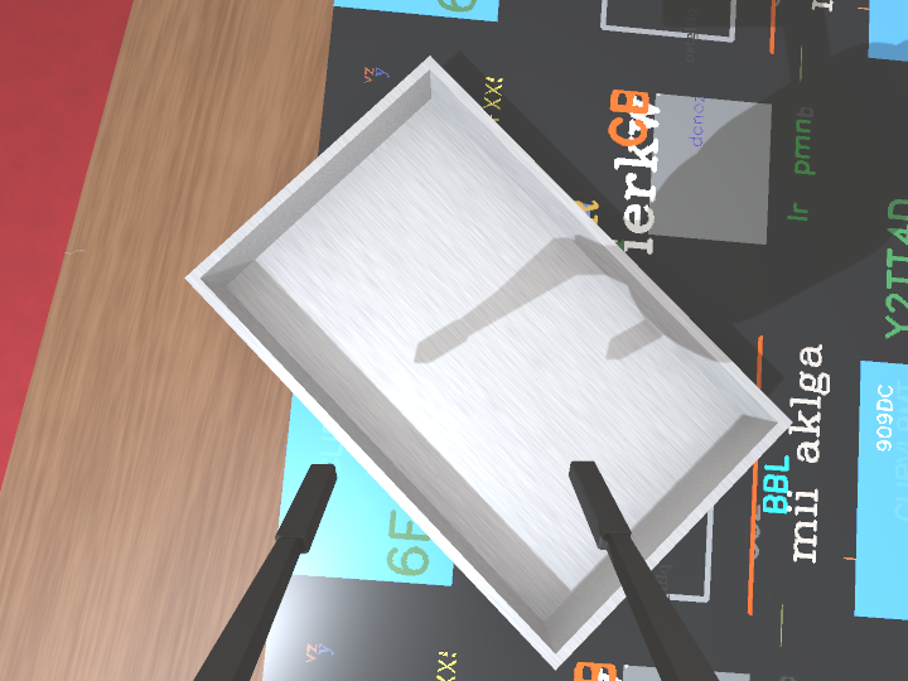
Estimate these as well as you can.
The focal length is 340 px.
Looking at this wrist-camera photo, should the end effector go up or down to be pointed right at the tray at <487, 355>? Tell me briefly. Up from the camera's view.
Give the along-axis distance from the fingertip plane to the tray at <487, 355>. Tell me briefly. 6.1 cm from the fingertips.
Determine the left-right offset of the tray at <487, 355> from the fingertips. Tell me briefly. 1.8 cm to the right to line up with the tray at <487, 355>.
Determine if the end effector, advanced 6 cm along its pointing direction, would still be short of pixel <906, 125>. yes
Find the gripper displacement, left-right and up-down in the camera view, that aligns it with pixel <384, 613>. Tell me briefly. Adjust 3.5 cm to the left and 10.0 cm down.
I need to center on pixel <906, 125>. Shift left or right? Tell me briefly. Hmm, right.
